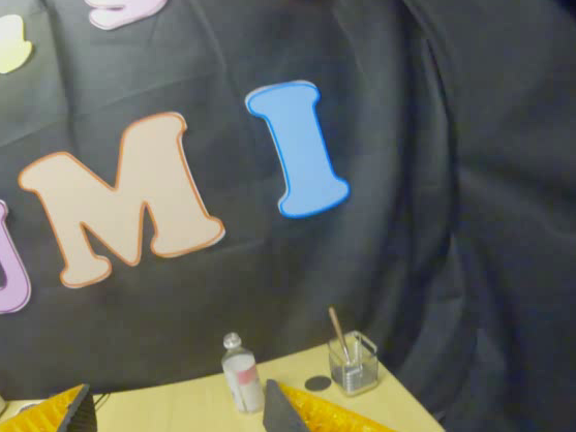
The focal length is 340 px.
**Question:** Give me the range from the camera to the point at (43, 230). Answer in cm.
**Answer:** around 58.5cm

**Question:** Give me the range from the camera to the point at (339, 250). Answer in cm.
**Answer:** around 77.4cm

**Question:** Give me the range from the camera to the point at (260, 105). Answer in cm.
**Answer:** around 69.1cm

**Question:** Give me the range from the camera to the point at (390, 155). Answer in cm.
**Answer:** around 78.2cm

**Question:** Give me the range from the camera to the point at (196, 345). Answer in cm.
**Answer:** around 69.3cm

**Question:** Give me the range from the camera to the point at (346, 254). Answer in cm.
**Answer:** around 77.7cm

